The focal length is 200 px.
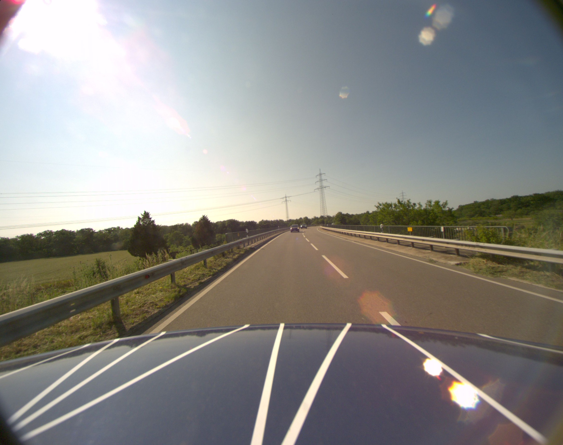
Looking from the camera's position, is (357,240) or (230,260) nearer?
(230,260)

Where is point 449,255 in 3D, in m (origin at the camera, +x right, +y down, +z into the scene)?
(6.76, 1.26, 7.99)

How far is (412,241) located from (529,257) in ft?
15.3

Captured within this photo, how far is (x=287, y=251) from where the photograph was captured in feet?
38.5

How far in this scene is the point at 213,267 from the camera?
7.73 metres

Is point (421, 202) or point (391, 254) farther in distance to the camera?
point (421, 202)

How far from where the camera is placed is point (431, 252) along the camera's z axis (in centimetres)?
865

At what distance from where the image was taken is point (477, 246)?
664 cm

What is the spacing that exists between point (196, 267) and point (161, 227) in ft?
193

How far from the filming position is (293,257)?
966cm

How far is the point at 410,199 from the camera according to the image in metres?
25.2

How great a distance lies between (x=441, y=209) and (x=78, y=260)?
377ft

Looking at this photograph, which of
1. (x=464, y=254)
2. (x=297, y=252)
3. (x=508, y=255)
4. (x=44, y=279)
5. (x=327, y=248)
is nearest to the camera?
(x=508, y=255)

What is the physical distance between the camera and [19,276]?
1911 inches

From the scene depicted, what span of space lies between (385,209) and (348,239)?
11.6 meters

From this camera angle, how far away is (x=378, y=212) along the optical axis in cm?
3666

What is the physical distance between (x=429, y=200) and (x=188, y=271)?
31.9 metres

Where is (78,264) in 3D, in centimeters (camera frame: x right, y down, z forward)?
(-6737, 1309, 6510)

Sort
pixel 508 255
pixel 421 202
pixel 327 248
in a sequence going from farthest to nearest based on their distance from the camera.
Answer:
pixel 421 202, pixel 327 248, pixel 508 255

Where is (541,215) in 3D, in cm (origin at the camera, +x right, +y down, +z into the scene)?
(6934, -251, 5296)

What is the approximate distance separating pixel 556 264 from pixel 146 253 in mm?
64893

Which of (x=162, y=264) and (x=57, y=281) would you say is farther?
(x=57, y=281)

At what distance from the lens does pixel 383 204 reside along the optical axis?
2964 centimetres
